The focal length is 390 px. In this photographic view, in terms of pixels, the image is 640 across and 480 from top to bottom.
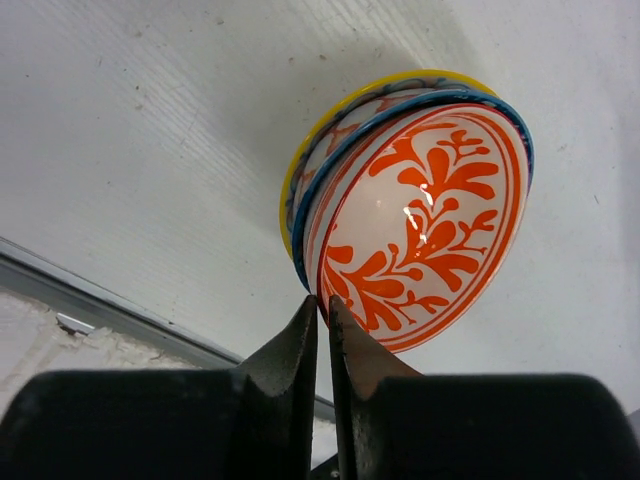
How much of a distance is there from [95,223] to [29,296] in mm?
63

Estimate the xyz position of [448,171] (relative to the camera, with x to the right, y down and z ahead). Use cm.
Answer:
(5.7, -3.5, 18.6)

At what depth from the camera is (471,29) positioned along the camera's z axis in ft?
0.66

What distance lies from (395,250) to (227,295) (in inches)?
4.89

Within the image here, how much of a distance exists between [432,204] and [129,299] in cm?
19.4

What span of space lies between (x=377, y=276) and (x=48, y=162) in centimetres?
17.3

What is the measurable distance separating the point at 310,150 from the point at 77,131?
0.12 meters

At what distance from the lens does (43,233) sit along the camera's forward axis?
0.697 ft

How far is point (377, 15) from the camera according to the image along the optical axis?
0.618 feet

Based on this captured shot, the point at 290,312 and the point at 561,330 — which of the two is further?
the point at 561,330

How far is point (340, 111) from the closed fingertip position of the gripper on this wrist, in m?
0.07

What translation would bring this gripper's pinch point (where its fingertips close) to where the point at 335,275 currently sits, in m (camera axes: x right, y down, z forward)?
(0.005, -0.004, 0.037)

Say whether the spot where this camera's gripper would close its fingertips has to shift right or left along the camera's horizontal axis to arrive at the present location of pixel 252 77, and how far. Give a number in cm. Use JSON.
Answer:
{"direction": "left", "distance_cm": 3.6}

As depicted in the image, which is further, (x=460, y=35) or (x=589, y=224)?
(x=589, y=224)

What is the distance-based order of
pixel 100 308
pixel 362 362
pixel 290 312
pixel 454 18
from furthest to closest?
pixel 290 312
pixel 100 308
pixel 454 18
pixel 362 362

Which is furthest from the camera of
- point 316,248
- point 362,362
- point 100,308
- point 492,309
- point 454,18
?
point 492,309

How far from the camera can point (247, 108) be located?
199 millimetres

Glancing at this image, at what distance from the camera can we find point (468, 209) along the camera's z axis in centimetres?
19.2

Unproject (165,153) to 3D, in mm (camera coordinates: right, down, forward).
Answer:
(-84, -48, 203)

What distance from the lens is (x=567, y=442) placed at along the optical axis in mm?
30

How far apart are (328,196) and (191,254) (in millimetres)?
132

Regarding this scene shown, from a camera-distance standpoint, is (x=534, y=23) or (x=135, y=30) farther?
(x=534, y=23)

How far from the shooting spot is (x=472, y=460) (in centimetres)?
3.0

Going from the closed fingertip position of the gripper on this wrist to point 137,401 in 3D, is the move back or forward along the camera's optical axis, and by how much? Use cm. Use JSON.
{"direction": "back", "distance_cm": 11.7}

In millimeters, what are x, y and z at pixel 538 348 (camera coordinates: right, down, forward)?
(208, 101, 386)

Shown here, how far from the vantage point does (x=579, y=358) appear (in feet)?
1.35

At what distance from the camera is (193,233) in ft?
0.76
